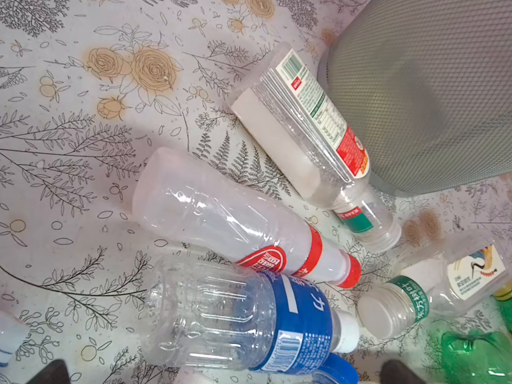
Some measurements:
How far is it, along the gripper's heading, from the fingertips to the barcoded bottle at x=223, y=316, in mm? No need to be exact. Reply in plain English.

To be level with the barcoded bottle at x=223, y=316, the gripper must still advance 79 millimetres.

Within 42 millimetres, is the end effector aimed at the barcoded bottle at x=223, y=316?

No.

